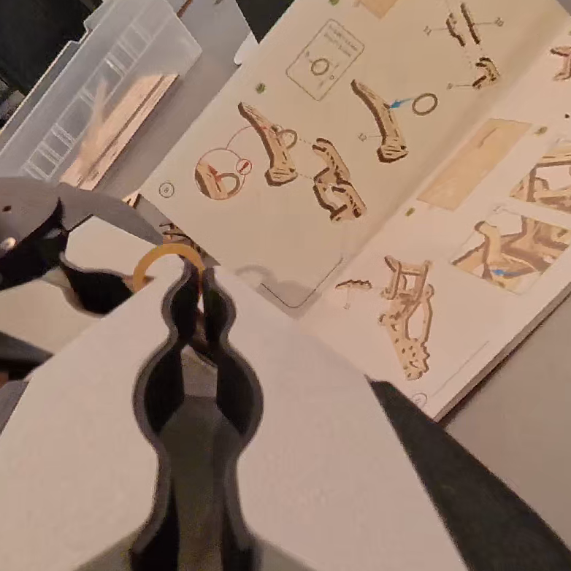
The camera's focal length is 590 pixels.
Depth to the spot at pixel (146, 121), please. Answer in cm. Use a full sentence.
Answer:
The spot at pixel (146, 121) is at a depth of 65 centimeters.
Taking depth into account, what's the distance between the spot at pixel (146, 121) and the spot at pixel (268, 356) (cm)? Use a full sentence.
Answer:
Measured in 3D, the distance from the spot at pixel (146, 121) to the spot at pixel (268, 356) is 60 centimeters.
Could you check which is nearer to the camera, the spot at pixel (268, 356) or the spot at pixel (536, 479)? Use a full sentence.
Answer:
Between the spot at pixel (268, 356) and the spot at pixel (536, 479), the one closer to the camera is the spot at pixel (268, 356).
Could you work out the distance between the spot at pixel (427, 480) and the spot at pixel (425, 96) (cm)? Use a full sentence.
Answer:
The distance separating the spot at pixel (427, 480) and the spot at pixel (425, 96) is roughly 20 centimeters.
